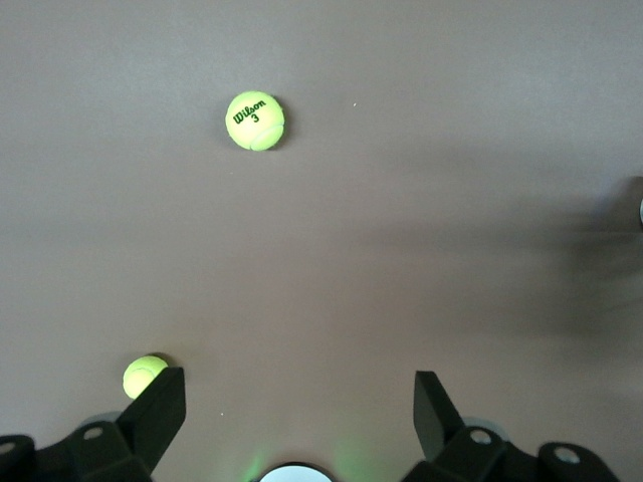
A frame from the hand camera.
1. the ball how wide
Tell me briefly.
69 millimetres or so.
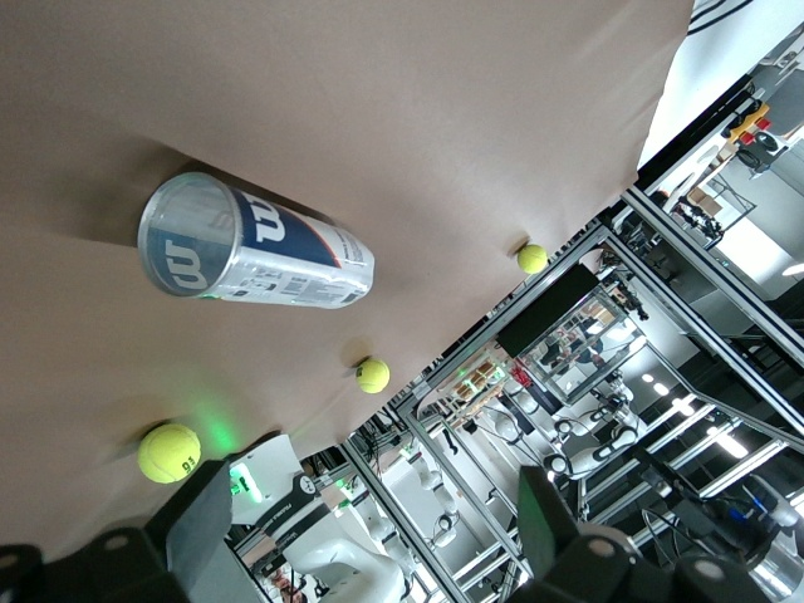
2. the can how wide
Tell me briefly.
70 millimetres or so.
